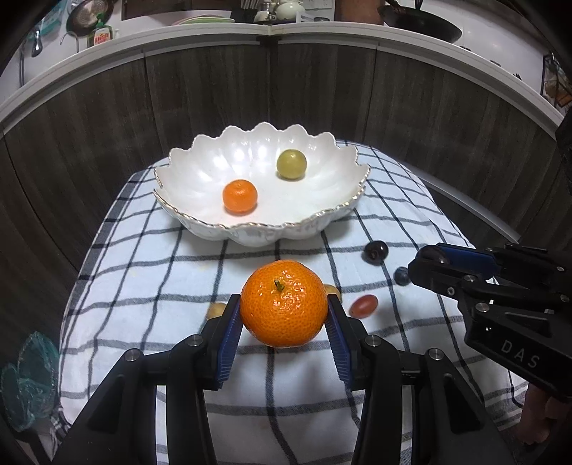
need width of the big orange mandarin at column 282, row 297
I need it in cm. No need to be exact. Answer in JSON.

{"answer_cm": 4}

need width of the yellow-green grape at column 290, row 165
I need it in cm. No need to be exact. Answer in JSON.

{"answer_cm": 5}

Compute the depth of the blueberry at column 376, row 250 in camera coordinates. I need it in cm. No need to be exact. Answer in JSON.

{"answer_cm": 22}

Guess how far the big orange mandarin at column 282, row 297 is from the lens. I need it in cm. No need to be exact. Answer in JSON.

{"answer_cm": 10}

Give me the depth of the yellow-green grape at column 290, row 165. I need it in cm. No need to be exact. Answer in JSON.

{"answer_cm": 31}

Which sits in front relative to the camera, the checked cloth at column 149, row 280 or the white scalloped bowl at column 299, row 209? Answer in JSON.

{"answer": "checked cloth"}

